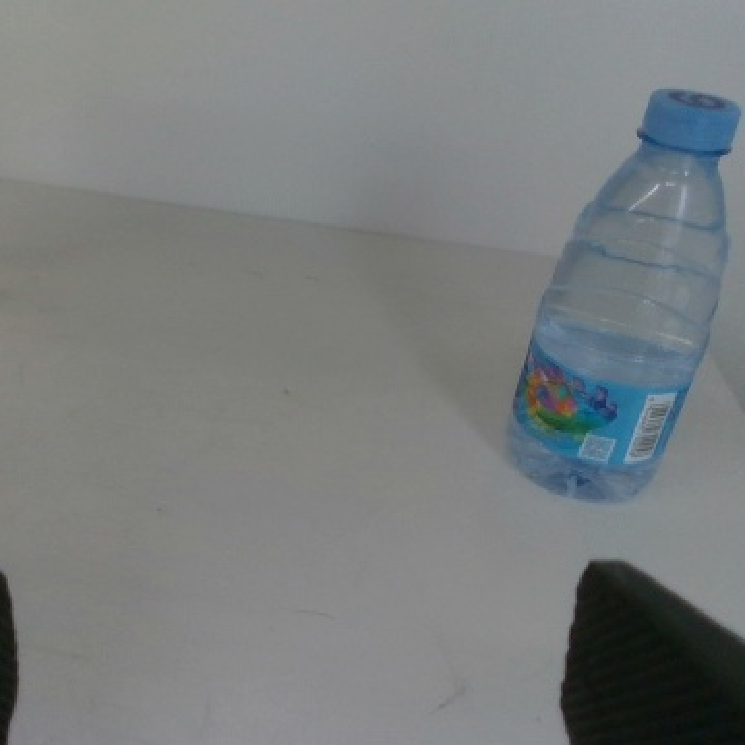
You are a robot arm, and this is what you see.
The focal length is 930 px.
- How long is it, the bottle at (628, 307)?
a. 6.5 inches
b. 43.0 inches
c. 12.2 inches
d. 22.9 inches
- a
